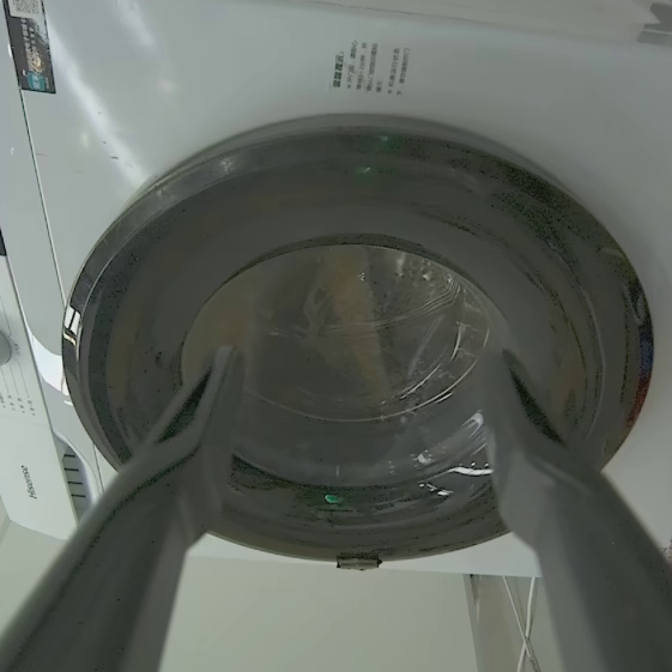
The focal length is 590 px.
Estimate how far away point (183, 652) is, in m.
1.254
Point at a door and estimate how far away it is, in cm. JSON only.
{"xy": [365, 205], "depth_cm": 40.0}
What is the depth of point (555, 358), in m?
0.480
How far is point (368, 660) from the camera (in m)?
1.312
